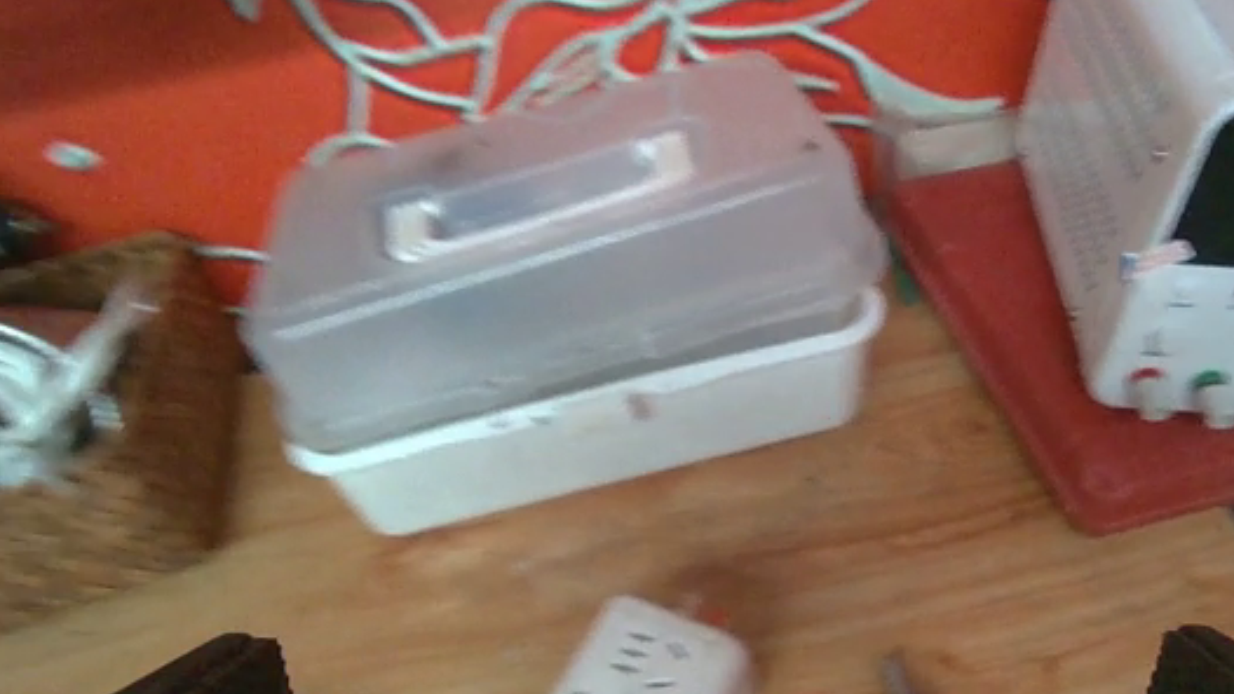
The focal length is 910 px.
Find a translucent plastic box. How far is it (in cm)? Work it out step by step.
Position in the image: (662, 221)
Endpoints: (246, 330), (852, 175)
Size in pixels = √((852 - 246)² + (330 - 175)²) = 626 px
Actual size ≈ 24.8 cm
Distance from the camera = focal length · actual size / size in pixels = 910 · 24.8 / 626 = 36.1 cm
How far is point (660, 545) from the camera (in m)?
0.422
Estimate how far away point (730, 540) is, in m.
0.418
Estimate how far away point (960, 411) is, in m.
0.453
